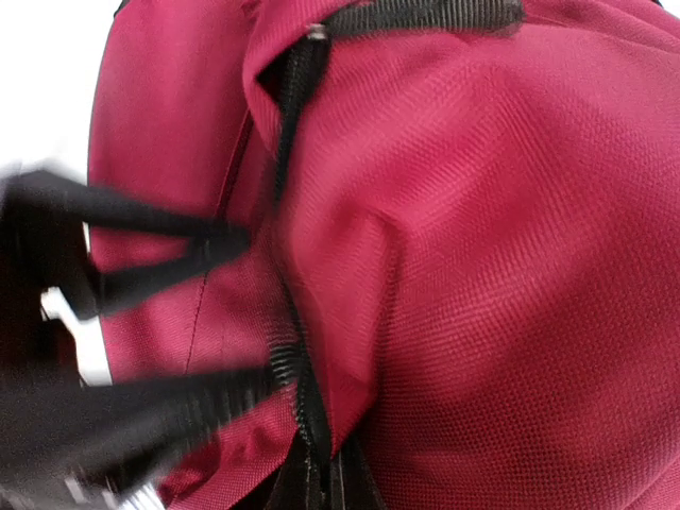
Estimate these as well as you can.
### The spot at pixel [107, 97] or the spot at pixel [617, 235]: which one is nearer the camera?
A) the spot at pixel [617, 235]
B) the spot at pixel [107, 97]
A

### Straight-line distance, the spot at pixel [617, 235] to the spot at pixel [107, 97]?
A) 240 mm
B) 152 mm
A

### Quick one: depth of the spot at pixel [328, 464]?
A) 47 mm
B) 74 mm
B

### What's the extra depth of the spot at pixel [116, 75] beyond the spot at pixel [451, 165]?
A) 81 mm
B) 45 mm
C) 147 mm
A

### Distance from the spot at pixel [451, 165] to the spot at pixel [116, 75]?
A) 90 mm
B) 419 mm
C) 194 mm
C

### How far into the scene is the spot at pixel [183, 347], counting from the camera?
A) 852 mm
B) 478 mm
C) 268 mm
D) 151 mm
D

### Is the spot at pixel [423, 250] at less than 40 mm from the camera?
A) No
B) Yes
A

